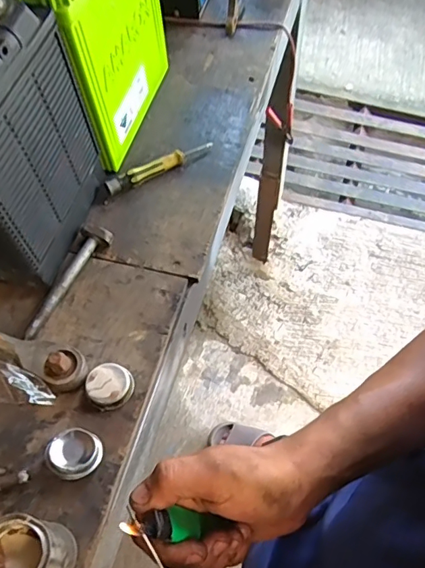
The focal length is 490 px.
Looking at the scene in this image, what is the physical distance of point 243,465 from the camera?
268mm

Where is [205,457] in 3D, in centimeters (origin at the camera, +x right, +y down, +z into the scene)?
(-0.4, 10.0, 26.8)

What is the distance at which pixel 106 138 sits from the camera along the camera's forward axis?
0.576 metres

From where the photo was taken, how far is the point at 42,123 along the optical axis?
1.514 feet

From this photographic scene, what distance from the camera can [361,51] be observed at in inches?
80.10

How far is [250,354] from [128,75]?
107.4 centimetres

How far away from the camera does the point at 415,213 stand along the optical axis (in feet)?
5.385

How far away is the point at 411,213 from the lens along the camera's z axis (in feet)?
5.381

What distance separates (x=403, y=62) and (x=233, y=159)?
5.788 ft

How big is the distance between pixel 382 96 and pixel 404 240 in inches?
24.12

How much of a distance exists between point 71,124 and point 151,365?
0.802 feet

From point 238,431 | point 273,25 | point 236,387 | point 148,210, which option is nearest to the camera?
point 148,210

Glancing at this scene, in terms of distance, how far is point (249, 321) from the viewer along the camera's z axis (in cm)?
156.0

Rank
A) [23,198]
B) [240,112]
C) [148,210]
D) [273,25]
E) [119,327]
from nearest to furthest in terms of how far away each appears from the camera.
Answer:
1. [23,198]
2. [119,327]
3. [148,210]
4. [240,112]
5. [273,25]

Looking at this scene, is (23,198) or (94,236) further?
(94,236)

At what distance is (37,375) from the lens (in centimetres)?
45.4

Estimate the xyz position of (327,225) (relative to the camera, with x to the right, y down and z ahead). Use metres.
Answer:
(0.375, -0.181, 1.594)

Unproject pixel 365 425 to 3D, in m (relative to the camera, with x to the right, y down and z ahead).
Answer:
(0.105, 0.098, 0.316)

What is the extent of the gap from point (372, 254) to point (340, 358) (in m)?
0.353

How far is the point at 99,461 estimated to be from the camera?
425 mm

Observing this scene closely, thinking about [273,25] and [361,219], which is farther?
[361,219]

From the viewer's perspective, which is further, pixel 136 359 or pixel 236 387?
pixel 236 387

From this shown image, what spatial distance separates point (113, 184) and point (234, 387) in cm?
102.9
